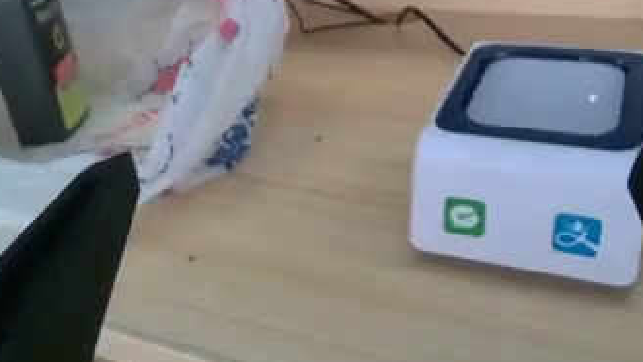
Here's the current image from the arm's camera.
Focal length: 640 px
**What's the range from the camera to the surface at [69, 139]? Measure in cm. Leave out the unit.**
45.4

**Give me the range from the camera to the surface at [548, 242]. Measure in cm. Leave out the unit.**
25.8

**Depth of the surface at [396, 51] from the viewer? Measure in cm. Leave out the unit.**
54.8

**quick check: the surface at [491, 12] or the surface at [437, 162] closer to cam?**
surface at [437, 162]

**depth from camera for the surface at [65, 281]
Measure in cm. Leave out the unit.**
9.2

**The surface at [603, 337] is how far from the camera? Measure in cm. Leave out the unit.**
24.3

